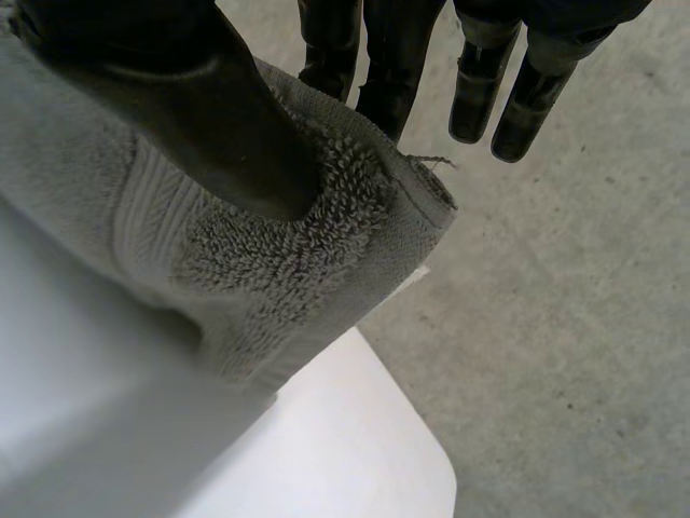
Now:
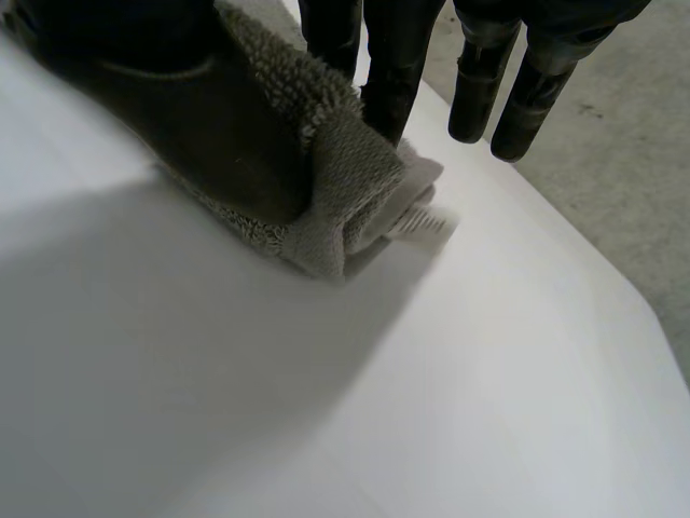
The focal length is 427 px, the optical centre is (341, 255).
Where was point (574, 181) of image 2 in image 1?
[412, 368]
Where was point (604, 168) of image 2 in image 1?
[433, 363]
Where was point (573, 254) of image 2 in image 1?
[391, 436]
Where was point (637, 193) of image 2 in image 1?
[454, 386]
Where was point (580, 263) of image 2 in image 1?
[394, 445]
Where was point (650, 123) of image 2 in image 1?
[463, 339]
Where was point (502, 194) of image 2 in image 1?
[340, 389]
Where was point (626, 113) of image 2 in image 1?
[449, 328]
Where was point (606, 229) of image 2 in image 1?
[432, 408]
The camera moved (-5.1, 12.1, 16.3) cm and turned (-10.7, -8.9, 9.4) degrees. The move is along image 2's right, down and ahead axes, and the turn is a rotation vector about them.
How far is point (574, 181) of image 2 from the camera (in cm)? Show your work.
Match in image 1: (412, 368)
Lens distortion: small
Corrected for the turn = (412, 368) rotated by (10.7, 8.9, -9.4) degrees = (491, 270)
Disparity in y = 270 - 181 = 89 px
Pixels from centre = 270 - 255 = 15 px
Depth = (focal length * move down - pixels from centre * move ahead) / disparity = (427 * 12.1 - 15 * 16.3) / 89 = (5166.7 - 244.5) / 89 = 4922.2 / 89 = 55.3 cm
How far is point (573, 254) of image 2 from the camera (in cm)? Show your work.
Match in image 1: (391, 436)
Lens distortion: small
Corrected for the turn = (391, 436) rotated by (10.7, 8.9, -9.4) degrees = (477, 337)
Disparity in x = 477 - 573 = -96 px
Pixels from centre = 477 - 341 = 136 px
Depth = (focal length * move right - pixels from centre * move ahead) / disparity = (427 * (-5.1) - 136 * 16.3) / (-96) = (-2177.7 - 2216.8) / (-96) = -4394.5 / (-96) = 45.8 cm
